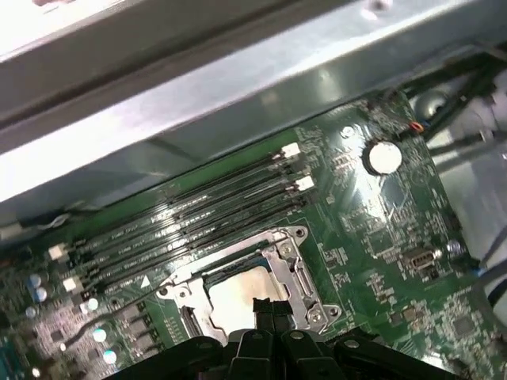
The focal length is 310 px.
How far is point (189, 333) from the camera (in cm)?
20.0
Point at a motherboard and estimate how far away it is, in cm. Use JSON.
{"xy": [328, 218], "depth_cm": 20.2}
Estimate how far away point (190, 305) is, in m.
0.199
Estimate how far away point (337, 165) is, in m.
0.201
